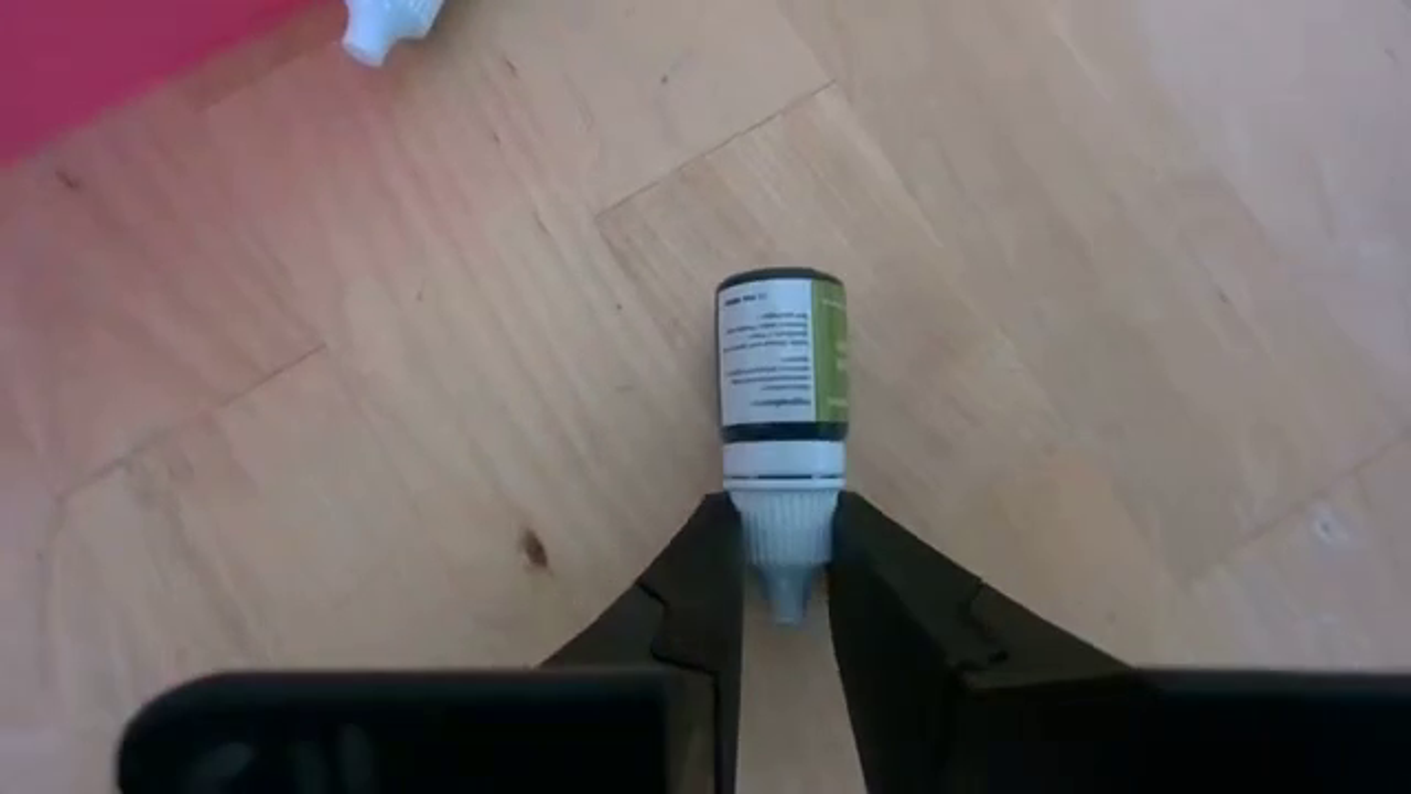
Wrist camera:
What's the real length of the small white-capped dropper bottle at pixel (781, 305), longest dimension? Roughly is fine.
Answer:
The span of the small white-capped dropper bottle at pixel (781, 305) along its longest direction is 5 cm.
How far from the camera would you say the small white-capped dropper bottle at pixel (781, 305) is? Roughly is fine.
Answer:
The range from the camera to the small white-capped dropper bottle at pixel (781, 305) is 10 cm.
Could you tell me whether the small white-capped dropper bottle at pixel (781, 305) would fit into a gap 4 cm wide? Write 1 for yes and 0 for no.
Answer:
1
